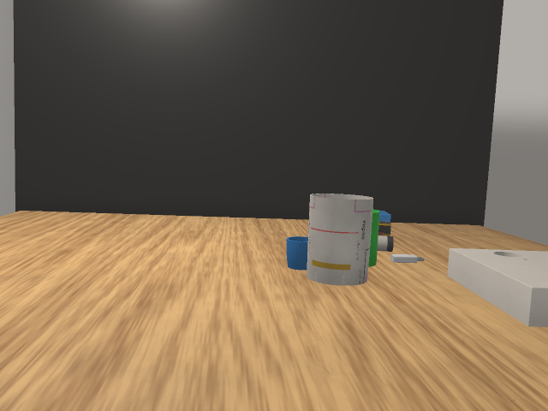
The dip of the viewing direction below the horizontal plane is 6°.
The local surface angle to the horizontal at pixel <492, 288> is 90°.
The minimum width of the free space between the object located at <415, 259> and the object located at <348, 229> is 10.8 centimeters.
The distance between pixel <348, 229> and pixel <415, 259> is 20.7 centimeters.
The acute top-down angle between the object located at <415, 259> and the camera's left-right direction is 6°.
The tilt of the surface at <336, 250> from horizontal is 89°.
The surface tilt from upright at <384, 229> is 0°.
